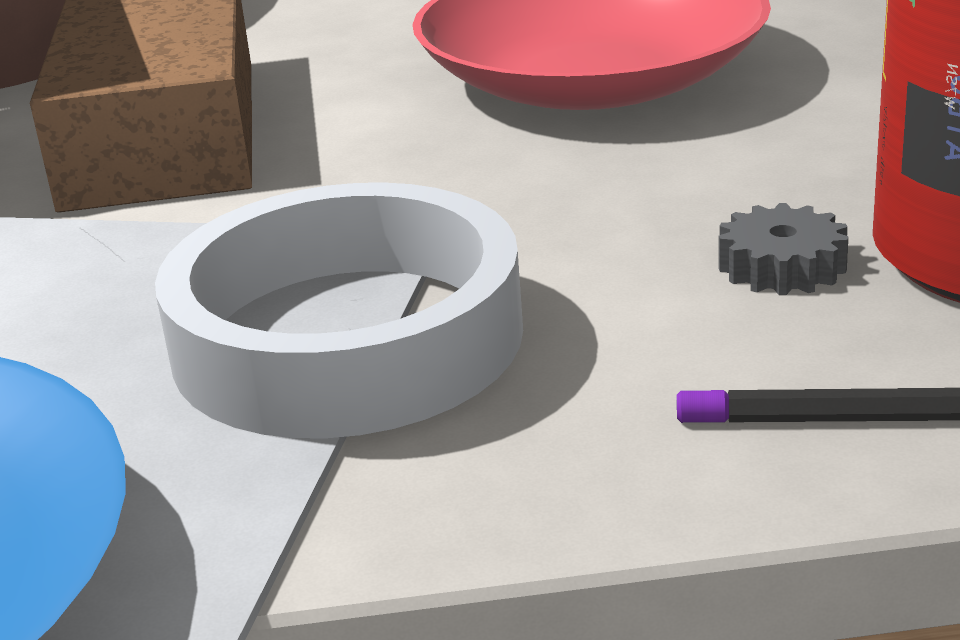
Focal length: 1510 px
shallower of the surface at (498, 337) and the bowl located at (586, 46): surface at (498, 337)
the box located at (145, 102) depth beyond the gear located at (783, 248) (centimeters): 6.7
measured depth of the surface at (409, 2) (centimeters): 65.8
